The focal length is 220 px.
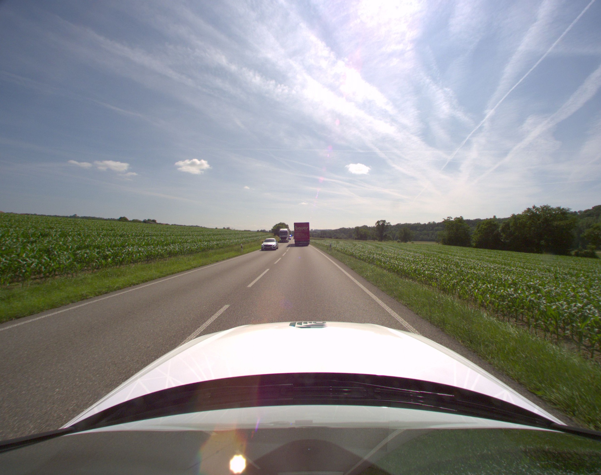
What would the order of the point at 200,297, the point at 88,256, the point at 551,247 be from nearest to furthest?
1. the point at 200,297
2. the point at 88,256
3. the point at 551,247

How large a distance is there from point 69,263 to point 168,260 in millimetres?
5053

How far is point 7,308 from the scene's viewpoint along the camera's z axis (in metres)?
4.63

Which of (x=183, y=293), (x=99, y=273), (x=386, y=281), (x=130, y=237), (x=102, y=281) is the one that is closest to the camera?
(x=183, y=293)

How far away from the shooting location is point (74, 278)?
8236 millimetres

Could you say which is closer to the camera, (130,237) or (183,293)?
(183,293)

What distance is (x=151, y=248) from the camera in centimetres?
1471

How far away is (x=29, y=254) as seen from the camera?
868cm

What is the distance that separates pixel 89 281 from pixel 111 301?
3.64m

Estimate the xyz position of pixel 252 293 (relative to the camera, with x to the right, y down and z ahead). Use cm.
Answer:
(-143, 155, 617)

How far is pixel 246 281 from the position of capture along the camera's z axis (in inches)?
312

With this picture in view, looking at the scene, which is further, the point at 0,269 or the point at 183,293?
the point at 0,269

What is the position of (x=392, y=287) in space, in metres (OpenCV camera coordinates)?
(2.44, 1.40, 6.25)

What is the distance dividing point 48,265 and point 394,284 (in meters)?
12.8

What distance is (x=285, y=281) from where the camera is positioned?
7.76 meters

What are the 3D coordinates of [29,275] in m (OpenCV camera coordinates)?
(-9.24, 1.32, 7.55)

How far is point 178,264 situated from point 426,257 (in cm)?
2213

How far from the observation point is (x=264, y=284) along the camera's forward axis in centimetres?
745

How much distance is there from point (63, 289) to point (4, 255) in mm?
3552

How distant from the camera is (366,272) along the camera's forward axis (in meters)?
8.83

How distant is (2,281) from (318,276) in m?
10.9

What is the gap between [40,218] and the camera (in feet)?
102

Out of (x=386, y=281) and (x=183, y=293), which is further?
(x=386, y=281)
